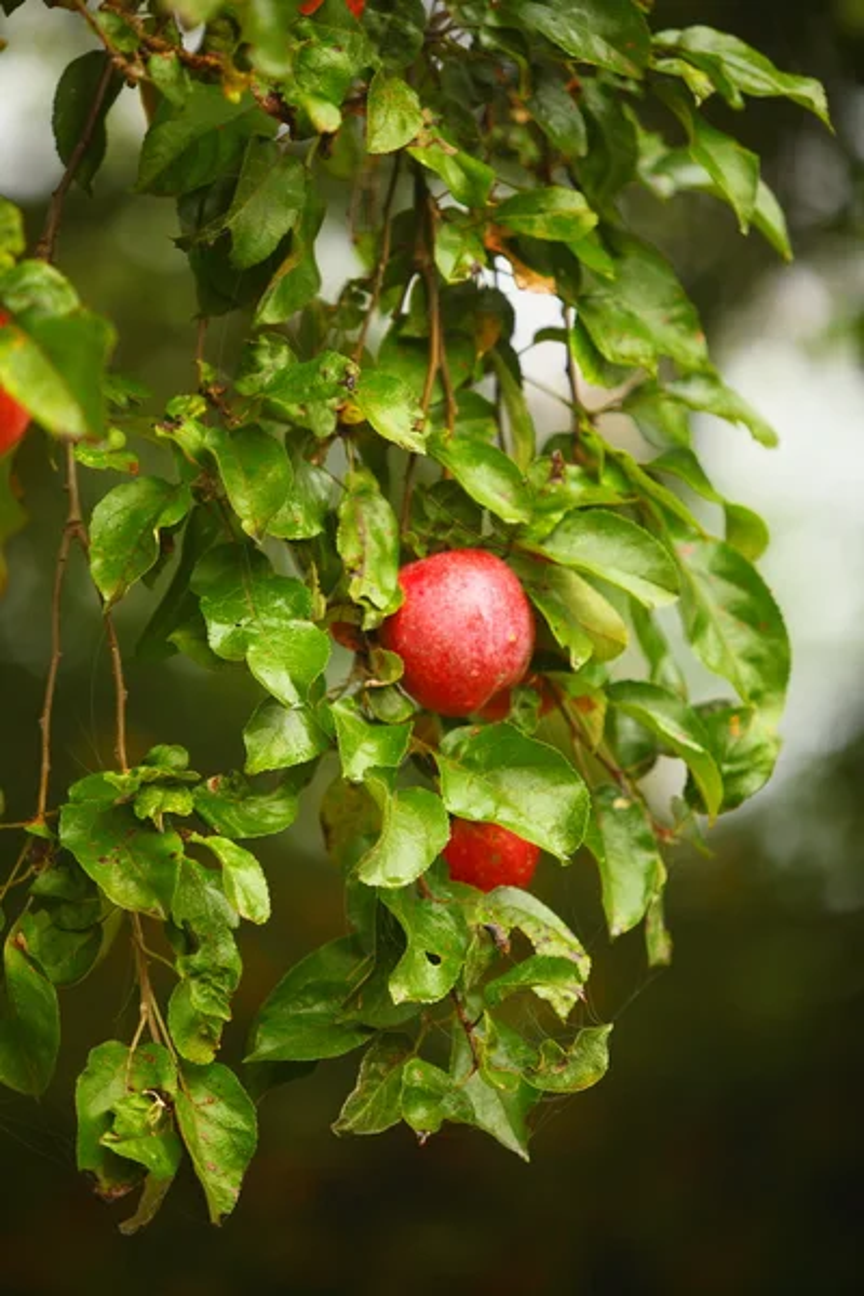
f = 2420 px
Query: distance camera the ripe red apple @ (461, 629)
Say it as you would aloud.
Result: Thirty-five inches
Query: How long is the green leaf @ (735, 623), as best you can tell? Say it as you would aloud.
Result: Three inches
Query: How far is the ripe red apple @ (461, 629) to the green leaf @ (735, 623)? Say it as you would aloud.
Result: Seven inches
